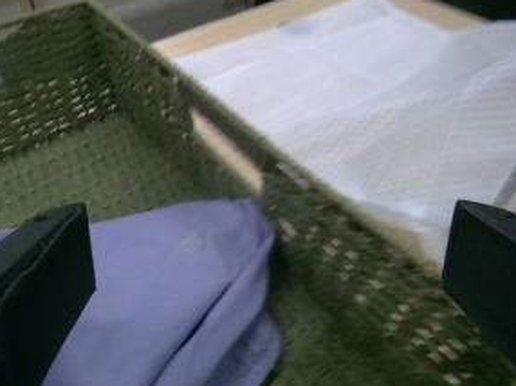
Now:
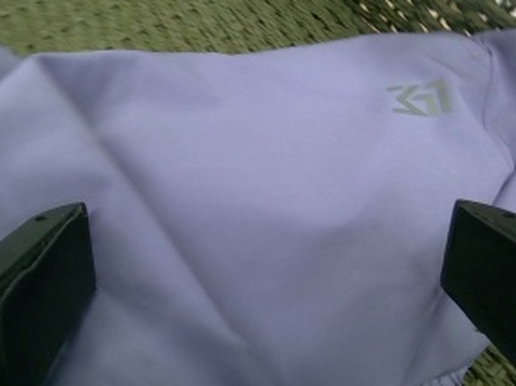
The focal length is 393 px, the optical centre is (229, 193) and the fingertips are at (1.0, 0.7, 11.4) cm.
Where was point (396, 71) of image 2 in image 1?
[186, 226]
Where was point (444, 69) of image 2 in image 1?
[209, 224]
